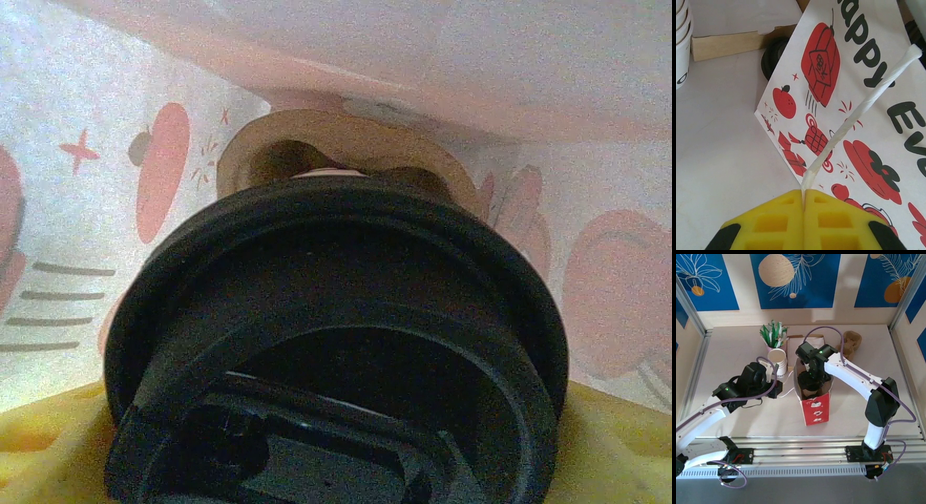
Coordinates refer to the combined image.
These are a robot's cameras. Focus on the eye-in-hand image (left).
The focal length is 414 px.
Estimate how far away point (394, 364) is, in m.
0.076
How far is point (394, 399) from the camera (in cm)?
7.7
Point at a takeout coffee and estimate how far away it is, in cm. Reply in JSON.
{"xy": [336, 316], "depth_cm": 6.2}
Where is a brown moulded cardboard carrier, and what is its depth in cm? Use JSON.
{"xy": [336, 142], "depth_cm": 13.6}
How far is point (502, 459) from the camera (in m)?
0.076
